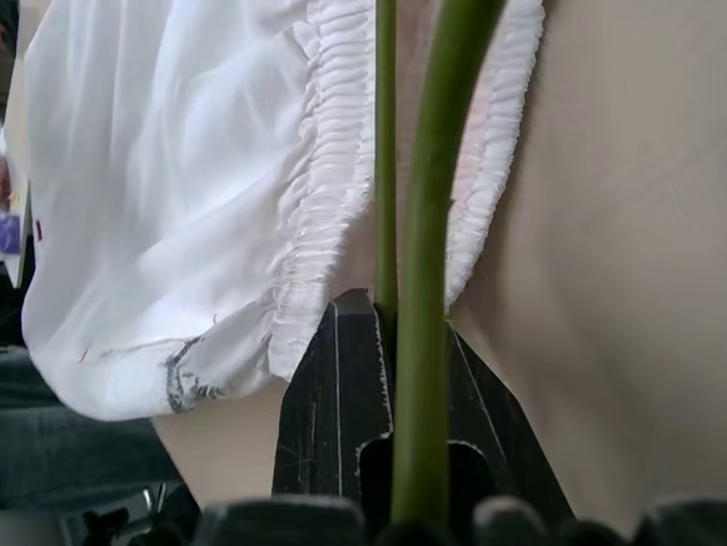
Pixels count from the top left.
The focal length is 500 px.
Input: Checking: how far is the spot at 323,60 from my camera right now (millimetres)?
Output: 132 mm
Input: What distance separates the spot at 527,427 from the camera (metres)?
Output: 0.064 m
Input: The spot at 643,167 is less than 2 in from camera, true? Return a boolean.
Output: False
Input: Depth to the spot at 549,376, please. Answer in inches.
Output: 4.3 in
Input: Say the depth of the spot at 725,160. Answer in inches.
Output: 3.5 in
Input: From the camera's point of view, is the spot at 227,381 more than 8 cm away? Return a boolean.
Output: True
